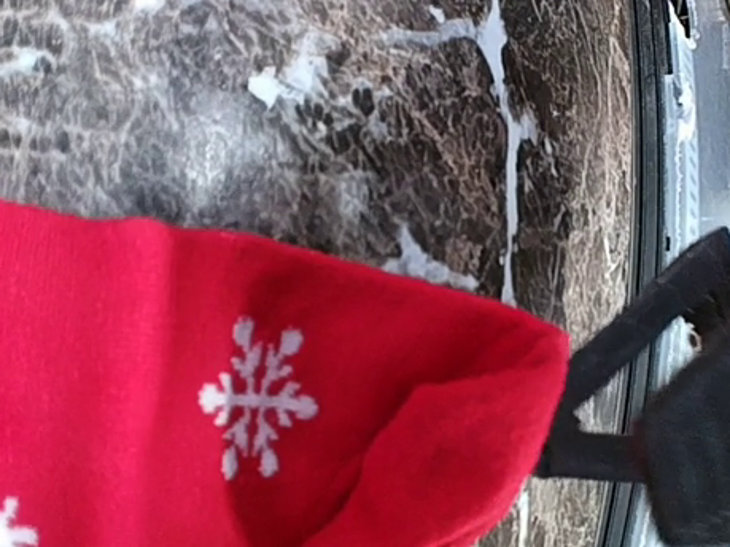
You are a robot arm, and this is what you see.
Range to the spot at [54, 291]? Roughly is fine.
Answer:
6 centimeters.
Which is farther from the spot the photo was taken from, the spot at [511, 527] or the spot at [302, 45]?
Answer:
The spot at [511, 527].
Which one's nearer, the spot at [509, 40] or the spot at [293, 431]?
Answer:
The spot at [293, 431].
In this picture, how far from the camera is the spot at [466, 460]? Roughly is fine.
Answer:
7 centimeters.
